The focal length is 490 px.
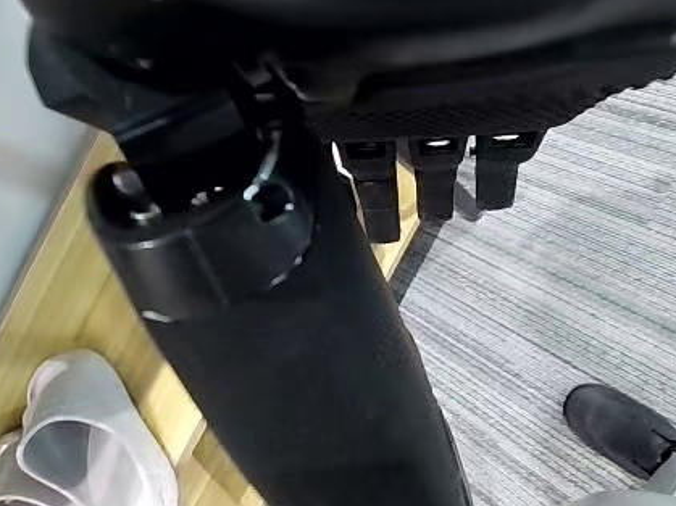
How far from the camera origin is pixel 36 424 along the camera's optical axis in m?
0.467

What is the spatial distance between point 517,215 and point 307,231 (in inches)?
24.33

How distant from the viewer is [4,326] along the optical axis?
529 millimetres

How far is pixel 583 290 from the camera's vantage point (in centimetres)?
56.9

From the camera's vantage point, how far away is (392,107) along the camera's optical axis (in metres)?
0.062

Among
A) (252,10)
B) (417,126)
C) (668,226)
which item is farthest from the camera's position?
(668,226)

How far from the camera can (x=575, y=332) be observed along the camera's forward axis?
56.4cm

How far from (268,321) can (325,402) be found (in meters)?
0.017

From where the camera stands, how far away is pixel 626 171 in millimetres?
569

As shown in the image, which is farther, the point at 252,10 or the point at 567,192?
the point at 567,192

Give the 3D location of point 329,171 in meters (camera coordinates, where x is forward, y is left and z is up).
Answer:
(0.069, 0.001, 0.012)

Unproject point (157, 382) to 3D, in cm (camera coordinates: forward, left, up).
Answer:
(48.8, 17.5, -12.6)

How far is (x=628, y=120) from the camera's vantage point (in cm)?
57.7

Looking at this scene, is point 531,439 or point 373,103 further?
point 531,439

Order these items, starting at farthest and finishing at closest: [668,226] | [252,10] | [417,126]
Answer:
[668,226] > [417,126] > [252,10]

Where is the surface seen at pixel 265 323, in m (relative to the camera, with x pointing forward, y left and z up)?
(0.065, 0.009, -0.009)

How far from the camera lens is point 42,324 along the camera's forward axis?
549 mm

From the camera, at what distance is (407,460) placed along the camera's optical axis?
0.081 meters

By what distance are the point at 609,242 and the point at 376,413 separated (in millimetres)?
585

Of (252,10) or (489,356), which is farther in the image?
(489,356)

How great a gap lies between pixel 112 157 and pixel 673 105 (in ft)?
2.094

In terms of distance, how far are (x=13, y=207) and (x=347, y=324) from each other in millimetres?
541

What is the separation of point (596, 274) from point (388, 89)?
0.594 meters
